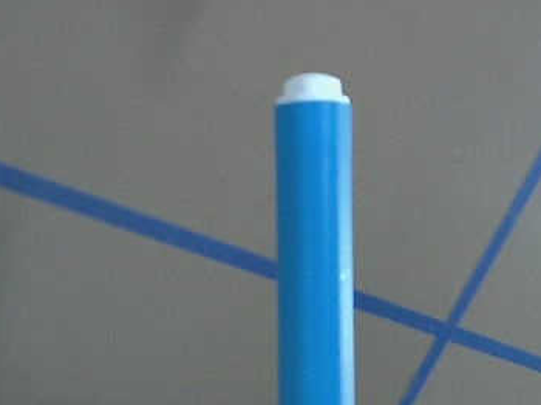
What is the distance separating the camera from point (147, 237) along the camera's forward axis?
0.322 meters

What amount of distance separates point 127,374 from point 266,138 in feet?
0.423

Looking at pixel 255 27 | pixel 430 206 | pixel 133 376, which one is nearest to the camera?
pixel 255 27

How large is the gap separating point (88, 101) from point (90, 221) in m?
0.053

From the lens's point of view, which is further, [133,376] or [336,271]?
[133,376]

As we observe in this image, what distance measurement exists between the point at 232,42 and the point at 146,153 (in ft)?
0.203

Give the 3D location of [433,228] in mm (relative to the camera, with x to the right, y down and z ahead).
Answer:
(87, 13, 387)

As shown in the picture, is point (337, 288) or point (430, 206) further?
point (430, 206)

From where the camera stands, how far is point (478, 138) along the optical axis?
1.248ft

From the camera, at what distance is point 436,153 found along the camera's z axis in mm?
373

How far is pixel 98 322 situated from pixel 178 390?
0.189 feet

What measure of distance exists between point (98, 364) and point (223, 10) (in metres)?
0.170

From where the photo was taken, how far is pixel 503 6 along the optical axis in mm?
361

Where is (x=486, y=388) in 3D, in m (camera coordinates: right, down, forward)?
(0.130, 0.112, 0.441)

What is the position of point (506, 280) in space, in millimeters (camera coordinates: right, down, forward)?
(136, 45, 420)

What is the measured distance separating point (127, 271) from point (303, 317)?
0.686 feet

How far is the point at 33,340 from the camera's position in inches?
12.42

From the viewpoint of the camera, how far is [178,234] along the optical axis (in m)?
0.328

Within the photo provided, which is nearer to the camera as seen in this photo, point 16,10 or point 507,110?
point 16,10

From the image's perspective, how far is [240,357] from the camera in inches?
14.28

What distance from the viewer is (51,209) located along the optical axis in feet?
0.984

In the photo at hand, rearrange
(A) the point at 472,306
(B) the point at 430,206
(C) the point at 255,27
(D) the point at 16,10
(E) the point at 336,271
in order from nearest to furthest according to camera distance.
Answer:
(E) the point at 336,271 → (D) the point at 16,10 → (C) the point at 255,27 → (B) the point at 430,206 → (A) the point at 472,306

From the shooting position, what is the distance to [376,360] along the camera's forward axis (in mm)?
400
